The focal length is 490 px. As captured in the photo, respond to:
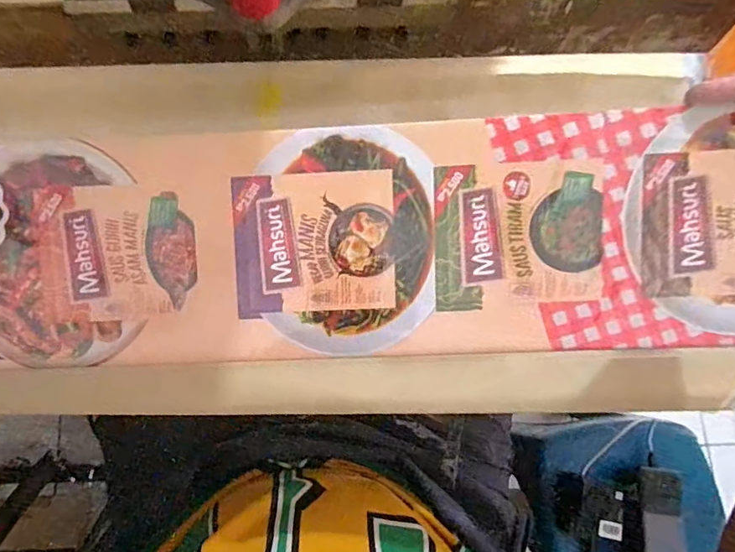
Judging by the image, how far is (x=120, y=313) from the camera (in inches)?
10.19

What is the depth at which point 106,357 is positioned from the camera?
0.848 ft

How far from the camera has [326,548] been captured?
341 mm

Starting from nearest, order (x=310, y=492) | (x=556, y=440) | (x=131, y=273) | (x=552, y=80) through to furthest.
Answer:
(x=131, y=273) → (x=310, y=492) → (x=552, y=80) → (x=556, y=440)

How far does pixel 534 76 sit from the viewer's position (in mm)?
454

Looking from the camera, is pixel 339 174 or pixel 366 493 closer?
pixel 339 174

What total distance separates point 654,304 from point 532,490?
54.5cm

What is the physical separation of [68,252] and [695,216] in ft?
1.098

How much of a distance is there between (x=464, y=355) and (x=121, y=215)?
204mm

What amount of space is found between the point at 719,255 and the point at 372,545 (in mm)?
279

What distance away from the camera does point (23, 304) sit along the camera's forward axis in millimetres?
253

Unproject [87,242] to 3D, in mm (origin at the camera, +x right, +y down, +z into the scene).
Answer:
(-155, -18, 256)

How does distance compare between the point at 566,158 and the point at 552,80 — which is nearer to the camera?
the point at 566,158

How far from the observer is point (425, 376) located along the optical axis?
36.6cm

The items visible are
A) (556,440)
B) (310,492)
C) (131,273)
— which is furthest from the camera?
(556,440)

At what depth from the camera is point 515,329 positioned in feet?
0.907

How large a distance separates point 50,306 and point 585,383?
0.383 metres

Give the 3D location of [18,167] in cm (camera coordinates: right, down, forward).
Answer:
(-19.0, -5.8, 25.0)

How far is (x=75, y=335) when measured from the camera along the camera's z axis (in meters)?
0.256

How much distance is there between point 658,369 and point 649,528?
39.7cm

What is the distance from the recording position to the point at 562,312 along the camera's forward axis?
10.97 inches

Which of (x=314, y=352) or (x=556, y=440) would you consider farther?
(x=556, y=440)

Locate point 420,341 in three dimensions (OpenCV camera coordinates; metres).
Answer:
(0.028, 0.038, 0.275)
